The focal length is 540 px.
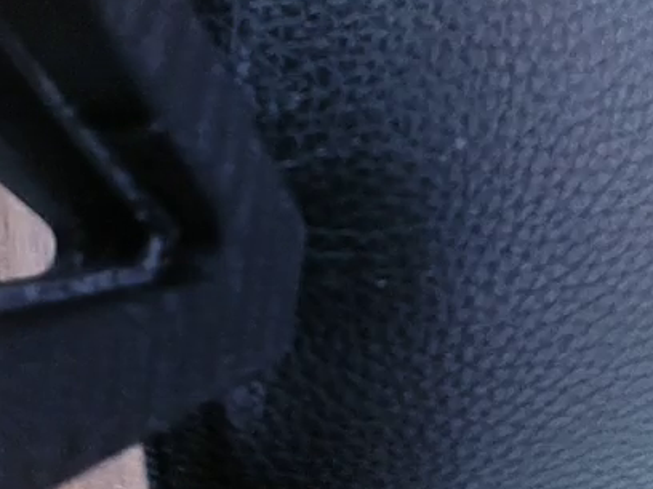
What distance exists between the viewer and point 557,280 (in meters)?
0.077

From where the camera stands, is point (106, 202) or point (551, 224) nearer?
point (106, 202)

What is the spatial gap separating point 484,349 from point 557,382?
0.050 feet

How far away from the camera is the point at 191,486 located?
6.8 centimetres

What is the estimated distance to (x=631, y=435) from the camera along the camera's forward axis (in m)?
0.083

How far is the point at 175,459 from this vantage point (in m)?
0.067

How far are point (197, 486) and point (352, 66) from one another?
61 millimetres

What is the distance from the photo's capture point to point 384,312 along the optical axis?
0.242 feet

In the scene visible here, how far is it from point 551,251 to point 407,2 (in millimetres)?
41

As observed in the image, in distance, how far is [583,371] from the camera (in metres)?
0.080

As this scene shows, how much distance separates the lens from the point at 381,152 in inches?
2.81

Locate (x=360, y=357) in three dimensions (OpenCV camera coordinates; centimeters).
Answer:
(0.5, 1.6, 7.4)

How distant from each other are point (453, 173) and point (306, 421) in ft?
0.129

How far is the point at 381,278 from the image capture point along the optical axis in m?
0.072

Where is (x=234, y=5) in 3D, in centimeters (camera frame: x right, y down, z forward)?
(-1.1, -3.1, 6.5)

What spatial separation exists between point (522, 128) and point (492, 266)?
0.066 feet

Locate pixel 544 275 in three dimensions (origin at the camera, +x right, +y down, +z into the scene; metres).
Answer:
(0.033, 0.005, 0.077)

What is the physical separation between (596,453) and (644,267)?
0.108 ft

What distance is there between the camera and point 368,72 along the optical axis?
70 millimetres

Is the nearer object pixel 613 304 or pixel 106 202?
pixel 106 202
